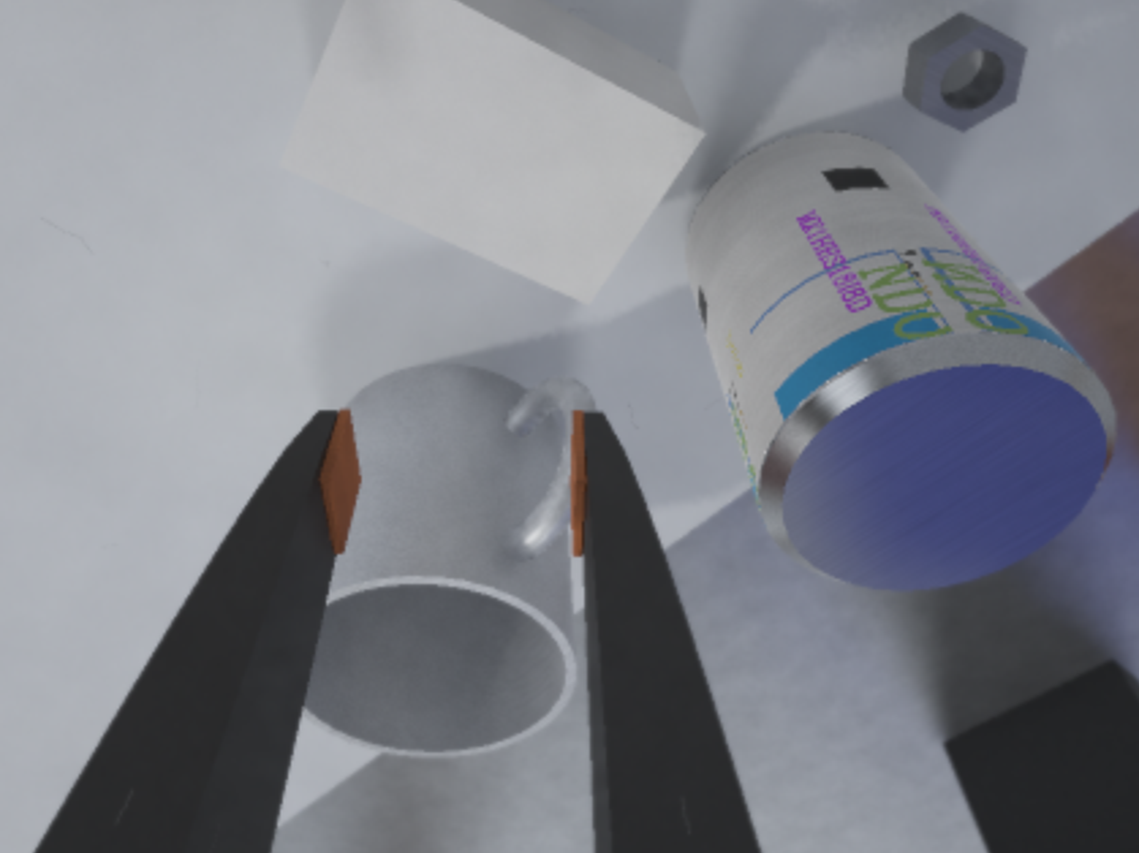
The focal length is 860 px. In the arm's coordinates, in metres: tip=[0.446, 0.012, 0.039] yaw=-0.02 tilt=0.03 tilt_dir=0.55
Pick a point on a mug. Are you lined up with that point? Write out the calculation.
Mug: pixel (452, 531)
Spot straight below the gripper: (481, 231)
Offset right in the picture ≈ -0.009 m
Offset up in the picture ≈ -0.077 m
Picture right, in the arm's axes = (cos(yaw), sin(yaw)) = (cos(-0.02), sin(-0.02)) = (1.000, -0.020)
Picture up, in the arm's axes = (-sin(yaw), cos(yaw)) = (0.020, 1.000)
Move = offset right × picture right + offset up × picture up = -0.009 × (1.000, -0.020) + (-0.077) × (0.020, 1.000) = (-0.011, -0.077) m
Target = tip + move = (0.446, 0.012) + (-0.011, -0.077) = (0.435, -0.065) m
Distance to move = √((-0.011)² + (-0.077)²) = 0.078 m
Lined up (within 0.02 m)? 0.078 ≥ 0.02, so no
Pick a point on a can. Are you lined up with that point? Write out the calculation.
Can: pixel (887, 370)
Spot straight below the gripper: (481, 231)
Offset right in the picture ≈ 0.081 m
Offset up in the picture ≈ 0.004 m
Picture right, in the arm's axes = (cos(yaw), sin(yaw)) = (cos(-0.02), sin(-0.02)) = (1.000, -0.020)
Picture up, in the arm's axes = (-sin(yaw), cos(yaw)) = (0.020, 1.000)
Move = offset right × picture right + offset up × picture up = 0.081 × (1.000, -0.020) + 0.004 × (0.020, 1.000) = (0.081, 0.002) m
Target = tip + move = (0.446, 0.012) + (0.081, 0.002) = (0.527, 0.014) m
Distance to move = √(0.081² + 0.002²) = 0.081 m
Lined up (within 0.02 m)? 0.081 ≥ 0.02, so no
